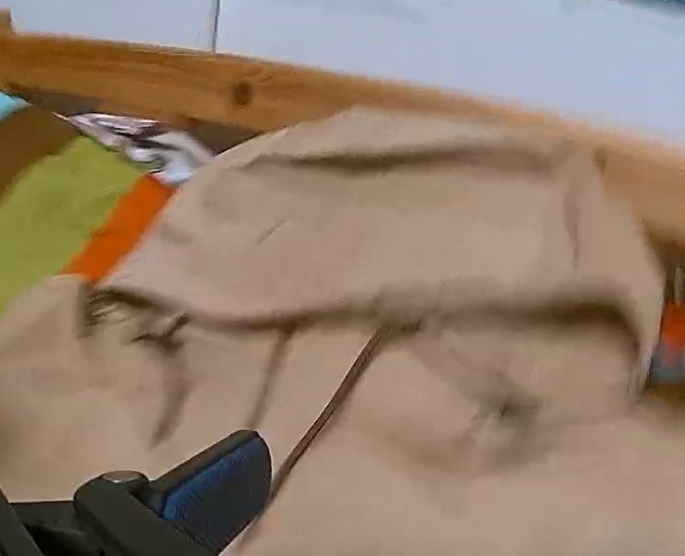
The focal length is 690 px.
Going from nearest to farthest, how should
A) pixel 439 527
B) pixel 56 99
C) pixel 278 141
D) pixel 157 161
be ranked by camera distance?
pixel 439 527 < pixel 278 141 < pixel 157 161 < pixel 56 99

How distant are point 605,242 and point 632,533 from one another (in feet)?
0.57

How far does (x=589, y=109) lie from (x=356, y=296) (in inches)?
9.51

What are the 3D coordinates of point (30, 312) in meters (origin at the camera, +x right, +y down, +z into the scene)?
(-0.206, 0.022, 0.420)

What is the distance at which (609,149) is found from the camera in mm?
420

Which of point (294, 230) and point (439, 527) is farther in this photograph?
point (294, 230)

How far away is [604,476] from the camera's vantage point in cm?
28.2

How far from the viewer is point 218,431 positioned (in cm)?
37.8

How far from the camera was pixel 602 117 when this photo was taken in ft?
1.58

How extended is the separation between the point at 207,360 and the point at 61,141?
0.26m

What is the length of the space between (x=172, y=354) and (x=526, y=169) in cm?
24.9

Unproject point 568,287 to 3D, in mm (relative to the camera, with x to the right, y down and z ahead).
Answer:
(120, 5, 354)

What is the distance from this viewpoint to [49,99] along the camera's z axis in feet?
2.12

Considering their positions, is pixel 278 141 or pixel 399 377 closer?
pixel 399 377

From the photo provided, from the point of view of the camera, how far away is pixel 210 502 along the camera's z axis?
10.8cm

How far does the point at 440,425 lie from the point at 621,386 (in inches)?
3.80

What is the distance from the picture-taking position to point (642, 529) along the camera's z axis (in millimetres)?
255

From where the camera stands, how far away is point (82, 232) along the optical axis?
0.51 m

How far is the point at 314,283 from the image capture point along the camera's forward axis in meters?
0.40

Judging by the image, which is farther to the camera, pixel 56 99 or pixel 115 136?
pixel 56 99

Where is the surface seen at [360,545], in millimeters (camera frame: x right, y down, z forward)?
(4, 119, 294)

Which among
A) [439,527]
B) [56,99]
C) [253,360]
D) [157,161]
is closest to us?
[439,527]

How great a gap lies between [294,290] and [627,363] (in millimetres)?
191
